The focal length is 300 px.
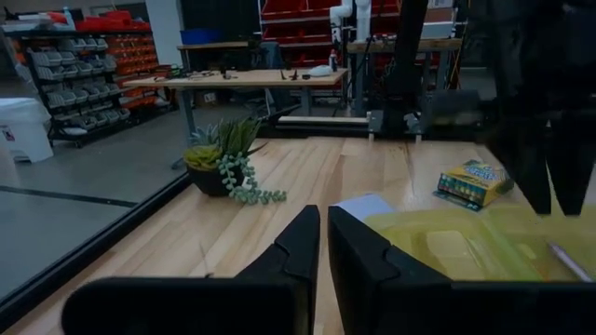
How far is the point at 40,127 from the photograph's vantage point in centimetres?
285.6

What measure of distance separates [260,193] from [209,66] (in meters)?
3.54

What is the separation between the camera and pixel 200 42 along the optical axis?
3563 mm

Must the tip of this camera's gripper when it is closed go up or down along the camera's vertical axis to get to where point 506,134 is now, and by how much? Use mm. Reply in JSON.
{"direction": "up", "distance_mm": 49}

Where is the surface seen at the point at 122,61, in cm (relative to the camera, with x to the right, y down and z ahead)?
(-216.0, -132.6, 363.3)

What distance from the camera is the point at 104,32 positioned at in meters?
3.41

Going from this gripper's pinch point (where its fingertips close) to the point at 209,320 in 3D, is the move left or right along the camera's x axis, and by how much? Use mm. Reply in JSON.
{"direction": "left", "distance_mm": 21}

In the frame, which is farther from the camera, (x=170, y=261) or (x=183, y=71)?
(x=183, y=71)

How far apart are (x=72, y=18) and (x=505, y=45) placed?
4.20 meters

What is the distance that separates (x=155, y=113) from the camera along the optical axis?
162.00 inches

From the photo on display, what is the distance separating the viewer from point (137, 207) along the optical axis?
1.492 feet

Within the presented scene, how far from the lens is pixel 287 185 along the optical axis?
1.749ft

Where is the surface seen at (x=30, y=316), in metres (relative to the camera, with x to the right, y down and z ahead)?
(-0.270, 0.146, 0.299)

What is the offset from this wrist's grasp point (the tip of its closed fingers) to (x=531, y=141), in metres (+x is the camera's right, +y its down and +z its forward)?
(0.167, -0.041, 0.119)

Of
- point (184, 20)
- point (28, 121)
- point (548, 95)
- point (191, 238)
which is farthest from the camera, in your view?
point (184, 20)

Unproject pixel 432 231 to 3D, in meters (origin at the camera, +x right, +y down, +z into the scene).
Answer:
(0.169, 0.077, 0.382)

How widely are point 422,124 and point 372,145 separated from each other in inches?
5.14

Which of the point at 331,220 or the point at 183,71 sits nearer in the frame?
the point at 331,220

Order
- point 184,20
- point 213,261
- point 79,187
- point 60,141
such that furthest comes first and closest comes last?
point 184,20 → point 60,141 → point 79,187 → point 213,261

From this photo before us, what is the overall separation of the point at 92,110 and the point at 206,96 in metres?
1.27

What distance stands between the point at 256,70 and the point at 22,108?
2.15 meters

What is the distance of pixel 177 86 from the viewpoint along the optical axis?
86.58 inches

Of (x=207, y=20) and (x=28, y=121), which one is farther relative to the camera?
(x=207, y=20)

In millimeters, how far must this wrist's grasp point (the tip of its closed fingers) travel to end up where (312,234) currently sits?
30

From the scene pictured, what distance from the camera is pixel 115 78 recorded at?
360.0 centimetres

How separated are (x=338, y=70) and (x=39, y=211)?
2475mm

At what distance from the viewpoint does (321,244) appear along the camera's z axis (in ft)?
1.24
